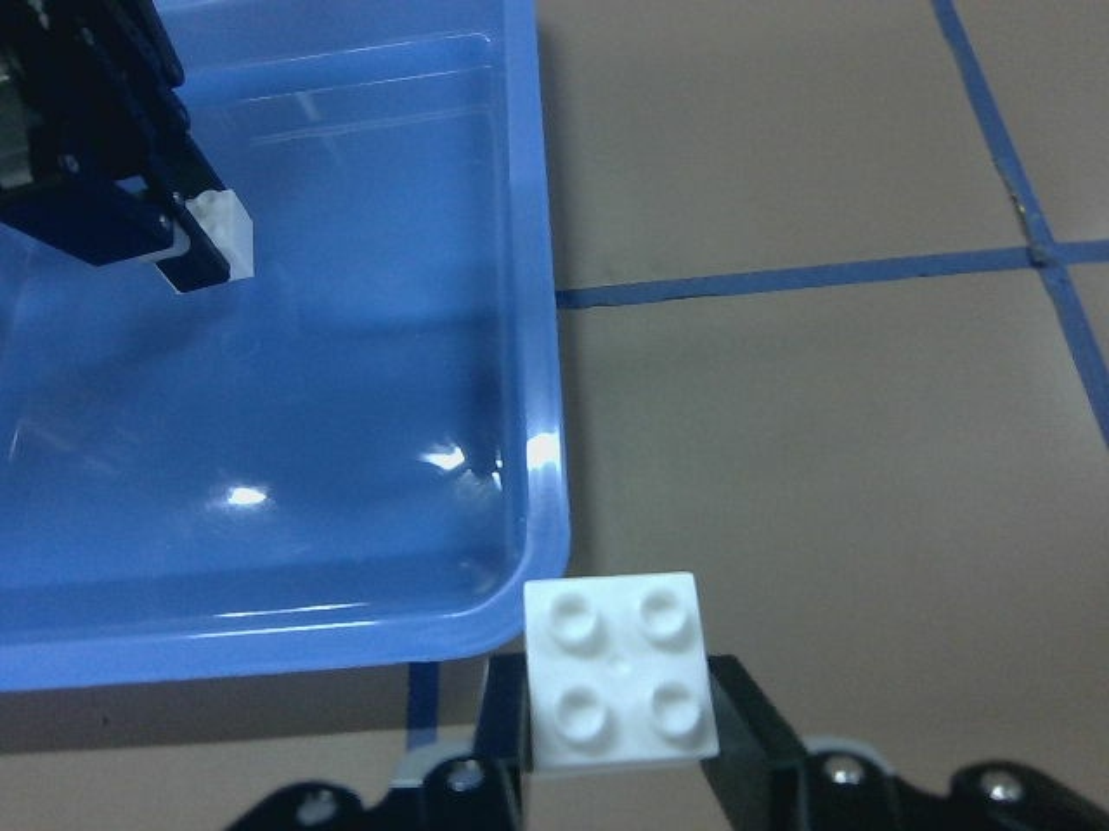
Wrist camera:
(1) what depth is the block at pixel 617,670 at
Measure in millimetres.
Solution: Approx. 145 mm
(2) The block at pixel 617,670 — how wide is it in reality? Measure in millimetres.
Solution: Approx. 32 mm
